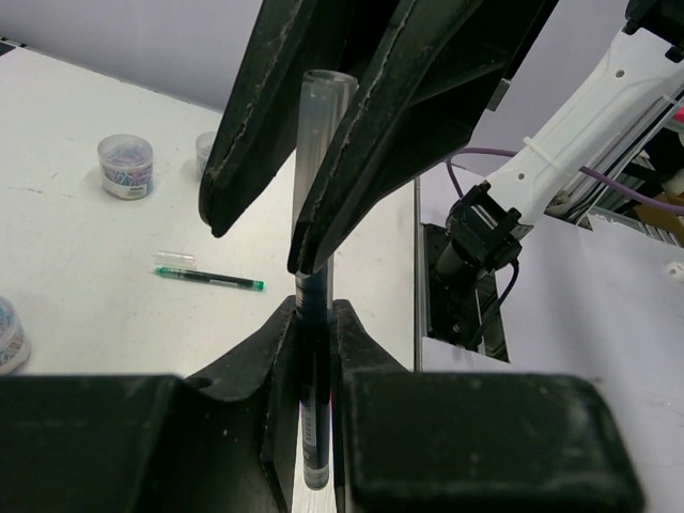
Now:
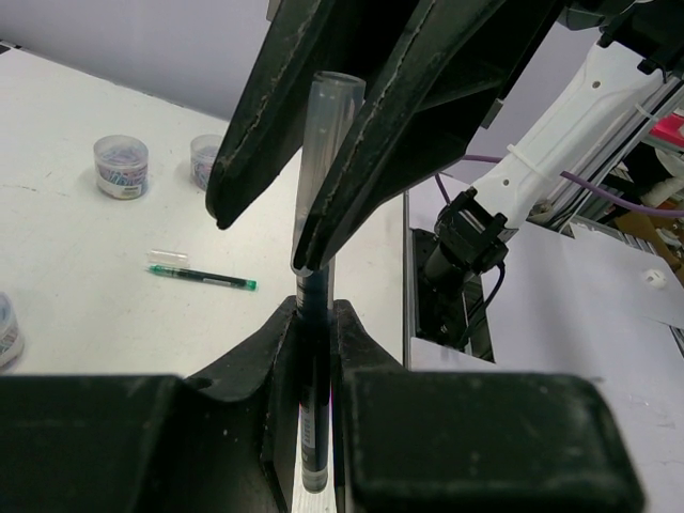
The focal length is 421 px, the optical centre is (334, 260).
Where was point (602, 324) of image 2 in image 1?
[621, 320]
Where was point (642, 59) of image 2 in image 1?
[671, 46]
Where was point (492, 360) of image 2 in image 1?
[506, 360]
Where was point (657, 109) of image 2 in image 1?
[682, 95]
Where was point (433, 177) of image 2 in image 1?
[445, 170]
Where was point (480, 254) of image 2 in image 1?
[491, 251]
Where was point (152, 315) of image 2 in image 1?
[158, 318]
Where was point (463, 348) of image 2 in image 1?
[476, 348]
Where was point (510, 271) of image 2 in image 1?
[524, 269]
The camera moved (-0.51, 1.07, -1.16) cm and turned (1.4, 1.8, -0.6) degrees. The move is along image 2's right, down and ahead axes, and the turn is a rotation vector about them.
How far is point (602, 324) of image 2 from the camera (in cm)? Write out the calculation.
In image 1: (621, 320)
Lens distortion: small
Without the rotation = (621, 320) rotated by (-1.4, -1.8, 0.6) degrees = (602, 332)
Disparity in y = 332 - 324 = 8 px, too small to triangulate
Depth ≈ 66.2 cm
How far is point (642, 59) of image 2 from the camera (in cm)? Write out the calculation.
In image 1: (671, 46)
Lens distortion: small
Without the rotation = (671, 46) rotated by (-1.4, -1.8, 0.6) degrees = (648, 67)
Disparity in y = 67 - 59 = 8 px, too small to triangulate
Depth ≈ 37.4 cm
